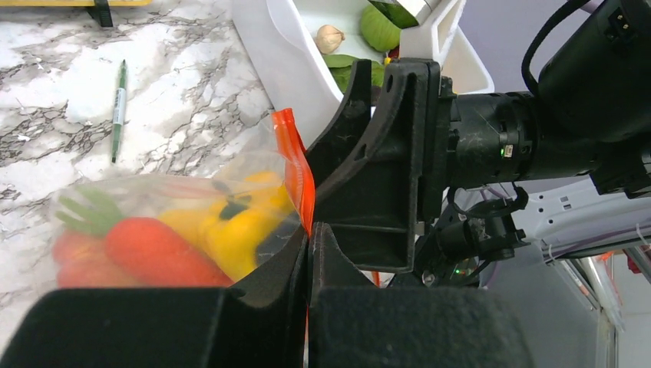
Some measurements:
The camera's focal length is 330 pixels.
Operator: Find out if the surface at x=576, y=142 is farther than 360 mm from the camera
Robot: Nope.
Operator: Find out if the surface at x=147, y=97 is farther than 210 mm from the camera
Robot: Yep.
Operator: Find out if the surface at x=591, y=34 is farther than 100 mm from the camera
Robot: Yep.
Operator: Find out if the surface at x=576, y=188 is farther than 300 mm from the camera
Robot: Yep.
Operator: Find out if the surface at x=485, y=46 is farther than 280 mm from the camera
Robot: Yep.
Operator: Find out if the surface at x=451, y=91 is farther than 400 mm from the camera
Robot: Nope.
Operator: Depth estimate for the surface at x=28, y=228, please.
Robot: About 291 mm.
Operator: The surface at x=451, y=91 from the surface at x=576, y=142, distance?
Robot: About 89 mm.
